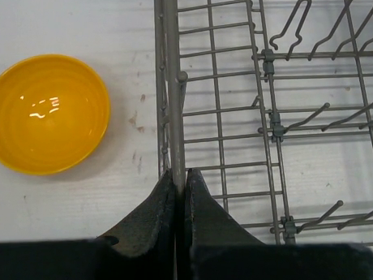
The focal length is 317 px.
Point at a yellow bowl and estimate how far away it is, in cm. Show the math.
Position in the image: (46, 114)
Opposite edges: (45, 54), (45, 174)
Span in pixels = 174 − 54 = 120 px
Real span ≈ 12.8 cm
Depth = focal length × real span ÷ span in pixels = 317 × 12.8 ÷ 120 = 33.8 cm
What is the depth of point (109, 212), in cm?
33.2
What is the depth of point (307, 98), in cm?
37.2
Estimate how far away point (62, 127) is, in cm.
34.6
